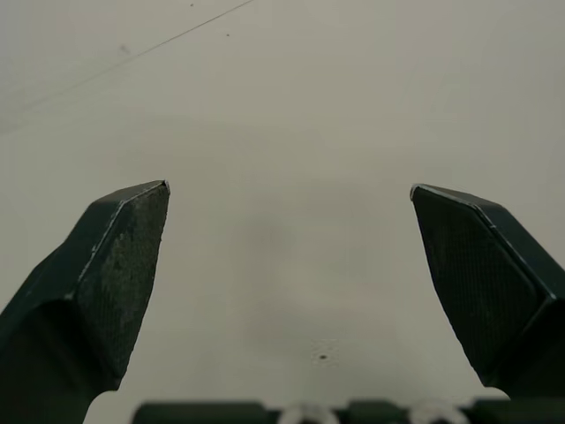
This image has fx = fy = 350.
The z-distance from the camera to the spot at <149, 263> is 82 millimetres.
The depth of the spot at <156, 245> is 88 millimetres.
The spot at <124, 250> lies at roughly 69 millimetres from the camera.
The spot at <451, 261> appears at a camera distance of 79 millimetres.
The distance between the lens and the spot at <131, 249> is 72 millimetres.
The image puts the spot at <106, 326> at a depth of 63 millimetres.
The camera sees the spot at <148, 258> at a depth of 81 millimetres.
